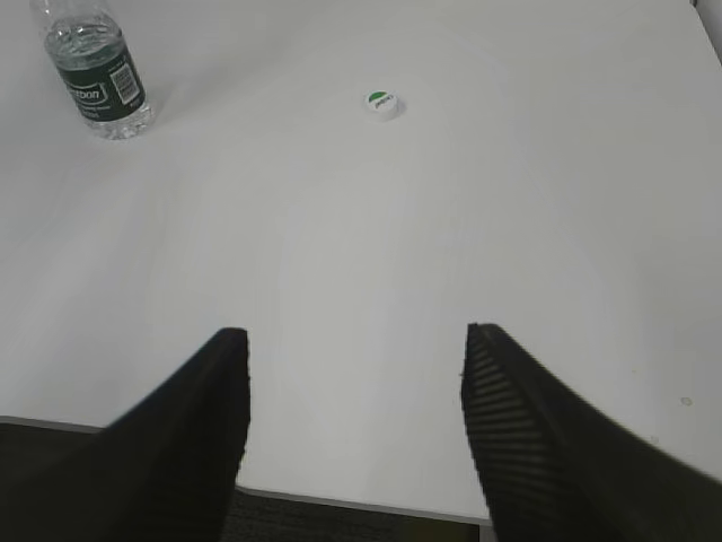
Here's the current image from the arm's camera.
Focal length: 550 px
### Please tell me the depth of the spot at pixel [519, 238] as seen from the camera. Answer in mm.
410 mm, roughly.

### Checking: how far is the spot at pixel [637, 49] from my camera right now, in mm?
Looks like 572 mm.

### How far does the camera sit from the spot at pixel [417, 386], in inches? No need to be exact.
Close to 13 in.

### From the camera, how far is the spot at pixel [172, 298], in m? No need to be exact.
I'd estimate 0.39 m.

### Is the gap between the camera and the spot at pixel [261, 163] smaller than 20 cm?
No

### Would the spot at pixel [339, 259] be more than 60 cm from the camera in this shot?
No

